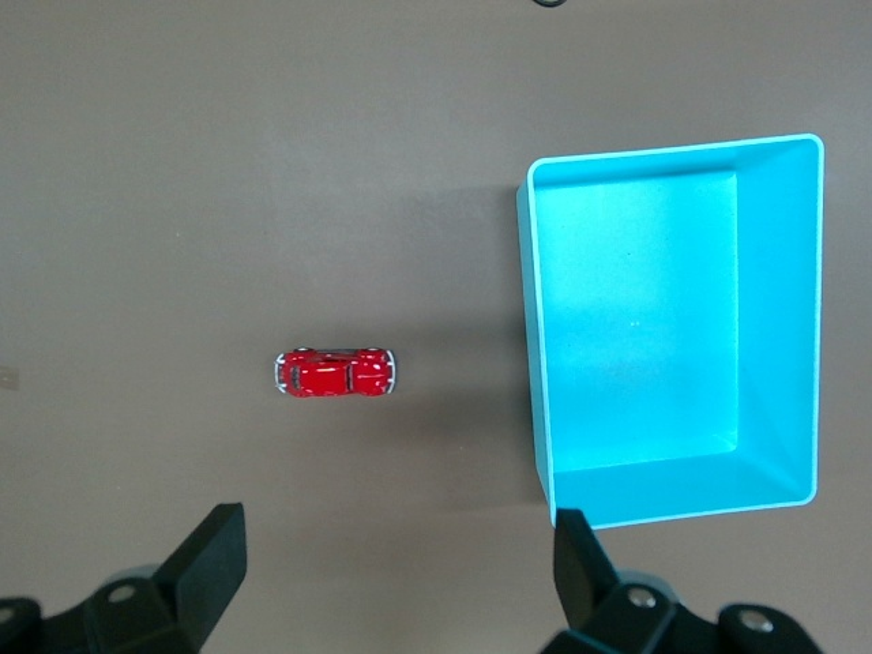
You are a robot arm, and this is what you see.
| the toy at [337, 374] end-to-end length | 11.4 centimeters. |
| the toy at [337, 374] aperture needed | 4.4 centimeters. |
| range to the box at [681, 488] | 50.4 centimeters. |
